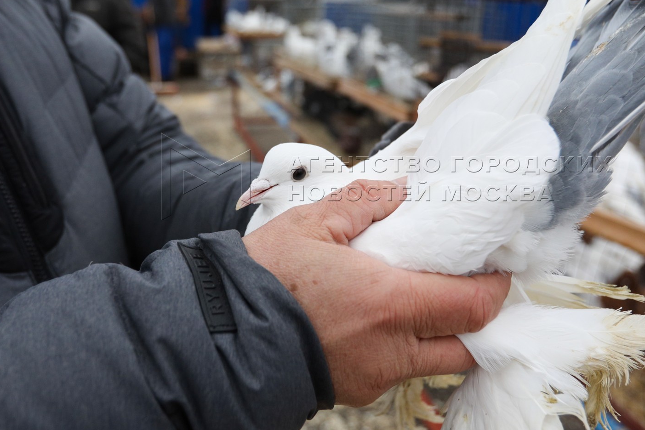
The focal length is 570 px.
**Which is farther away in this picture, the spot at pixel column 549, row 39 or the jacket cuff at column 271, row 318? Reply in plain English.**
Seen from the camera, of the spot at pixel column 549, row 39 and the jacket cuff at column 271, row 318 the further one is the spot at pixel column 549, row 39.

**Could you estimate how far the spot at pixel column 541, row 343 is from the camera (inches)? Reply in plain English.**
The distance from the camera to the spot at pixel column 541, row 343 is 16.1 inches.

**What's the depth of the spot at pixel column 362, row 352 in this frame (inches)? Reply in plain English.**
The spot at pixel column 362, row 352 has a depth from the camera of 13.2 inches.

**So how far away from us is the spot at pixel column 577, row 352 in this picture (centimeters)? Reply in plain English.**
The spot at pixel column 577, row 352 has a depth from the camera of 40.7 centimeters.

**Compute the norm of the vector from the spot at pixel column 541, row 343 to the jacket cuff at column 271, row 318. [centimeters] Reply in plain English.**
The segment joining the spot at pixel column 541, row 343 and the jacket cuff at column 271, row 318 has a length of 20.6 centimeters.

